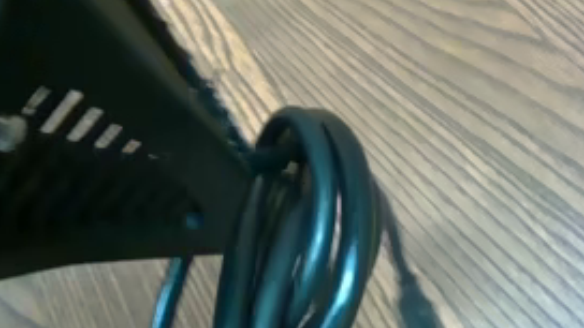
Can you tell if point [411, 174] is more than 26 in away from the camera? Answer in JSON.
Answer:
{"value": false}
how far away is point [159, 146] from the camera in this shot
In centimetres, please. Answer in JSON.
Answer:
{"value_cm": 10.8}
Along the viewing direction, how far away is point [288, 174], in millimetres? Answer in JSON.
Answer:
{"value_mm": 129}
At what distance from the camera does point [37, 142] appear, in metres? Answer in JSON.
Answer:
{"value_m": 0.100}
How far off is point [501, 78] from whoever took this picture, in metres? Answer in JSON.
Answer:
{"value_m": 0.348}
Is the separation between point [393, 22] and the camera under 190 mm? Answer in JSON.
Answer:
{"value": false}
